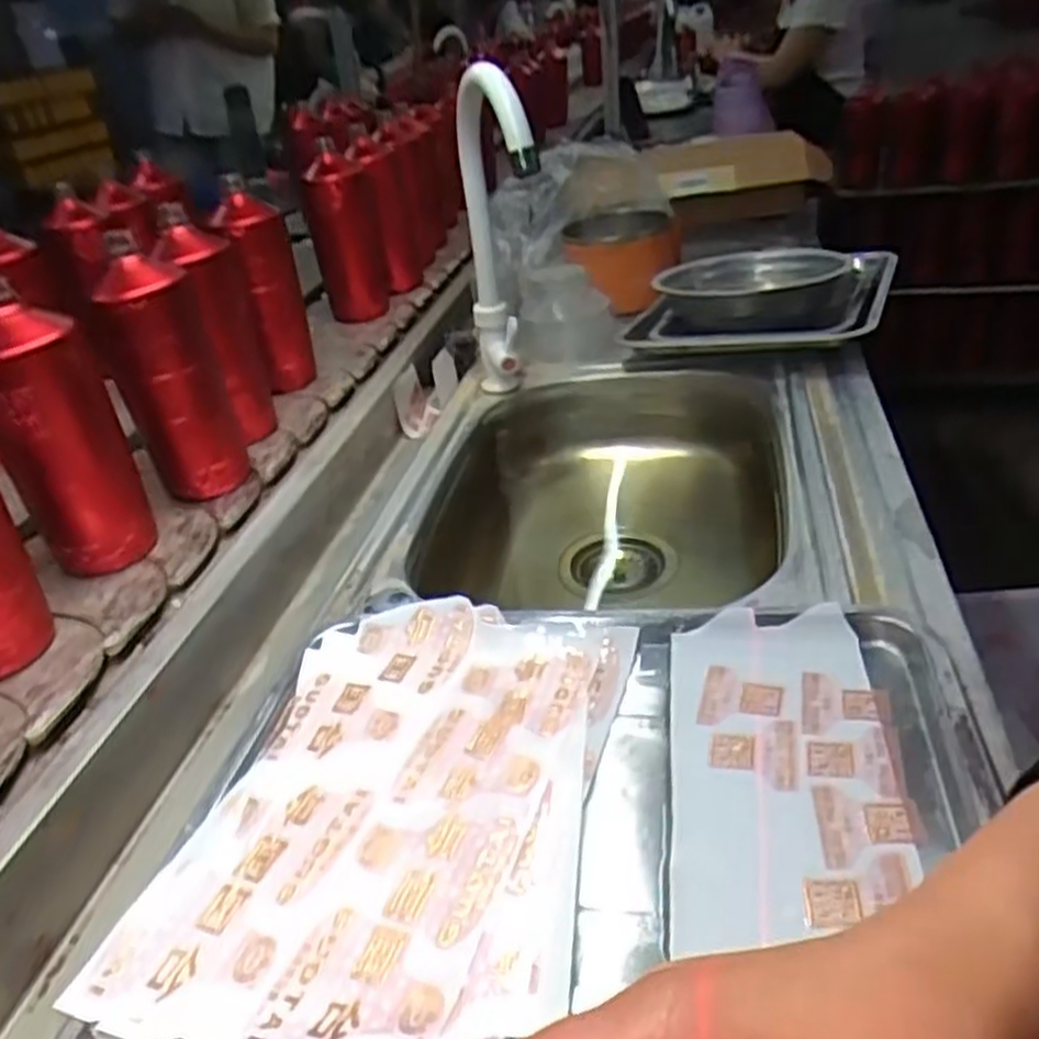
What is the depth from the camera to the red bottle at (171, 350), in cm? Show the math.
Edges: (119, 232), (209, 500)
True span across the line of sight ≈ 23.0 cm
Apparent span = sqrt((209 - 119)^2 + (500 - 232)^2) = 283 px
Focal length ≈ 870 px
Depth = focal length * true span / apparent span = 870 * 23.0 / 283 = 70.7 cm
